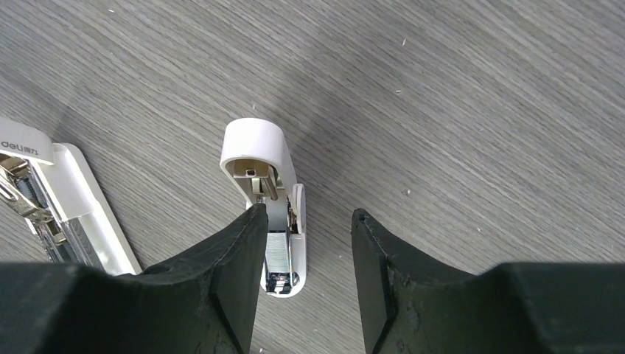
Please say if the stapler near 51,192 is on the left or right of the tool.
A. right
B. left
B. left
How far does the hand need to go straight ahead to be even with the stapler near 51,192?
0.5 inches
